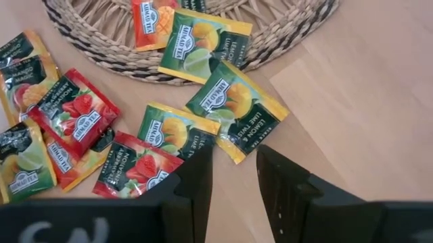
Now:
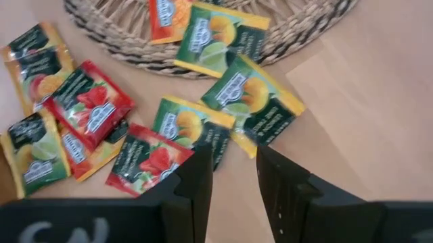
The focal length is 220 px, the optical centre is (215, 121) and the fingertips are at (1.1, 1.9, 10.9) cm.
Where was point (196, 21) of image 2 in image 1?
[179, 28]
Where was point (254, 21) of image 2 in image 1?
[236, 27]
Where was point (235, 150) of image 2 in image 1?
[221, 156]
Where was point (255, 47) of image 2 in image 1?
[238, 53]
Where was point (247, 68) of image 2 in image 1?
[231, 74]
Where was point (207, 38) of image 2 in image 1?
[190, 44]
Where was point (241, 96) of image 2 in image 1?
[225, 102]
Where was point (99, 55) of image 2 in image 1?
[84, 63]
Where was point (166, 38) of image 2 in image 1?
[150, 45]
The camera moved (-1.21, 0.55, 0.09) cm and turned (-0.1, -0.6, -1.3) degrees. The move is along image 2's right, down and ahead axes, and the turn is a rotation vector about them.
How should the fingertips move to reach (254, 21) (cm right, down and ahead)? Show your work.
In image 1: (236, 27)
Lens distortion: small, but the point shifts too little to triangulate reliably
Depth: about 21.0 cm
Right of the camera = (x - centre x) * depth / focal length = (254 - 215) * 21.0 / 220 = 3.7 cm
Down from the camera = (y - centre y) * depth / focal length = (21 - 121) * 21.0 / 220 = -9.5 cm
From the fingertips = (right, down, depth) - fingertips = (3.7, -9.5, 21.0) - (1.1, 1.9, 10.9) = (2.6, -11.4, 10.1) cm
Between the fingers? no
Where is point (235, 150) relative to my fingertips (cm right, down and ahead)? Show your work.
In image 1: (221, 156)
Lens distortion: small, but the point shifts too little to triangulate reliably
Depth: about 20.5 cm
Right of the camera = (x - centre x) * depth / focal length = (235 - 215) * 20.5 / 220 = 1.9 cm
Down from the camera = (y - centre y) * depth / focal length = (150 - 121) * 20.5 / 220 = 2.7 cm
From the fingertips = (right, down, depth) - fingertips = (1.9, 2.7, 20.5) - (1.1, 1.9, 10.9) = (0.8, 0.8, 9.6) cm
Between the fingers? no
